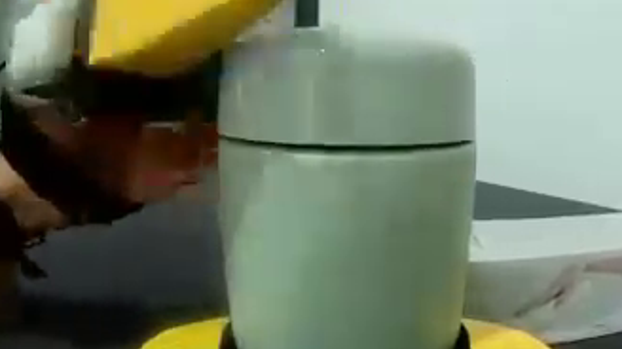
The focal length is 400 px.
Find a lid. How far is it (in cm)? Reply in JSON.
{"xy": [302, 88], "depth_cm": 6.6}
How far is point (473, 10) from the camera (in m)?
0.658
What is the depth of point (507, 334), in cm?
9.1
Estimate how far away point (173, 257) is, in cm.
34.2
